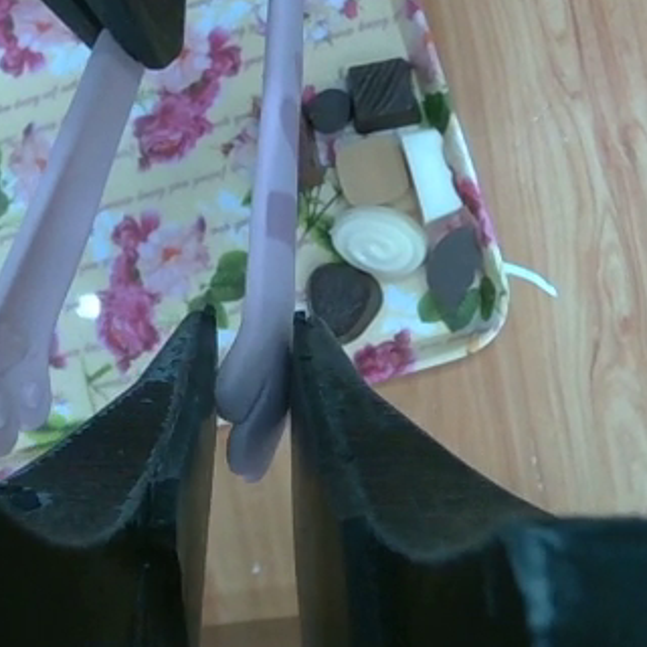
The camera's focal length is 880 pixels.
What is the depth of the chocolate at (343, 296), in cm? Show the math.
Physical size ~ 3.0 cm
Endpoints: (316, 269), (369, 322)
Size in the image = sqrt((369 - 316)**2 + (322 - 269)**2) = 75 px
Distance = focal length * physical size / size in the image = 880 * 3.0 / 75 = 35.2 cm
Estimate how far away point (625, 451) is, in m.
0.333
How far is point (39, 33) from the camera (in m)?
0.405
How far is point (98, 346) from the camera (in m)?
0.382
